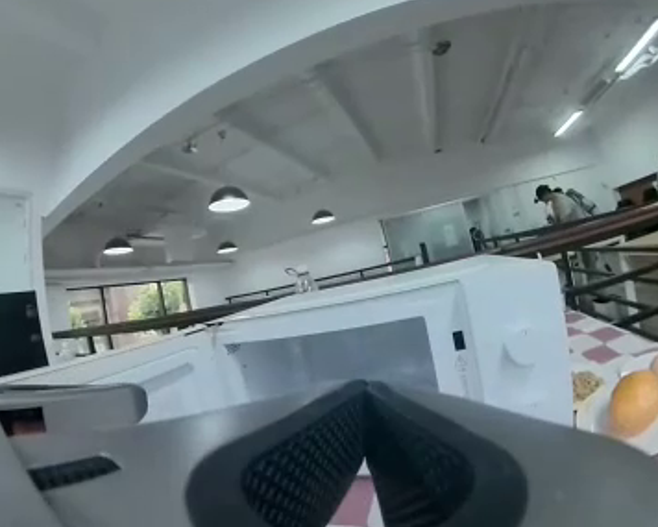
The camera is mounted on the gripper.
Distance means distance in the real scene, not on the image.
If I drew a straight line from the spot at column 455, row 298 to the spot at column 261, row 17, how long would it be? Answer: 172.7 centimetres.
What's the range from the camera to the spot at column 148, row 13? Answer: 152.7 centimetres.
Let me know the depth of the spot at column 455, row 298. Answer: 28.5 centimetres.
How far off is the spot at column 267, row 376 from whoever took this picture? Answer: 49.6 centimetres.
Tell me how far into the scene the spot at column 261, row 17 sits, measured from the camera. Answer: 119.2 centimetres.
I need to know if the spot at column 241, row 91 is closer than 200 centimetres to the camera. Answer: Yes.
